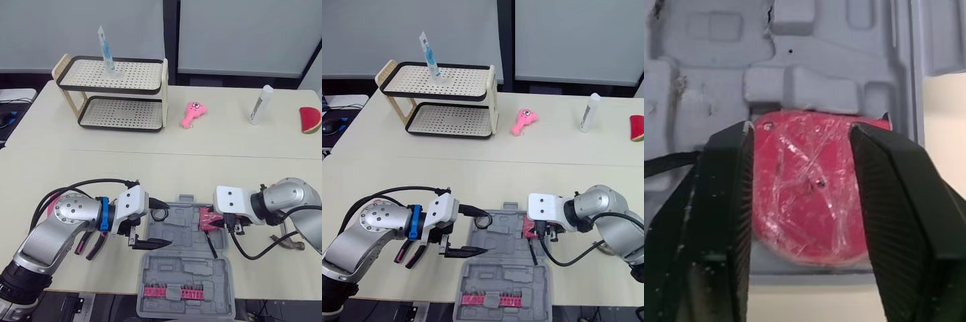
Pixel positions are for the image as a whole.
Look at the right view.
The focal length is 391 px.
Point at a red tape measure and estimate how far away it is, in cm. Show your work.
Pixel: (807, 190)
Edge pixels: (809, 264), (824, 113)
Apparent size = sqrt((824 - 809)**2 + (264 - 113)**2) = 152 px
Physical size ~ 5.7 cm
Distance from the camera = focal length * physical size / apparent size = 391 * 5.7 / 152 = 14.7 cm
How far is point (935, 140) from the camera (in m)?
0.18
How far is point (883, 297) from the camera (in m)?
0.08
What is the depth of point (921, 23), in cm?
16.3
